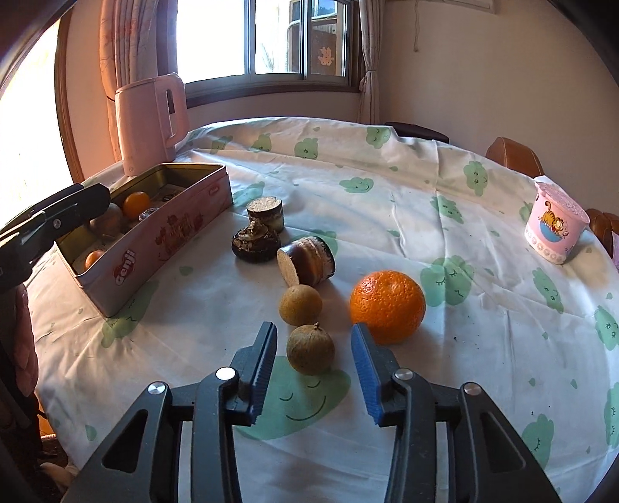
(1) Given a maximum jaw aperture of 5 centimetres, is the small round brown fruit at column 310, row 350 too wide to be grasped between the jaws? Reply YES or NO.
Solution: NO
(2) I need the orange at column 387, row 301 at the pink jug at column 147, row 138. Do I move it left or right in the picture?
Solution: left
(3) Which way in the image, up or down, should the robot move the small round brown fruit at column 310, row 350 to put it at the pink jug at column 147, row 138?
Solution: up
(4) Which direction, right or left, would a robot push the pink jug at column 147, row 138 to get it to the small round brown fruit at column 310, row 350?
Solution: right
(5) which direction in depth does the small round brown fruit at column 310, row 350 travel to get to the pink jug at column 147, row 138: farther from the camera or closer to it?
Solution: farther
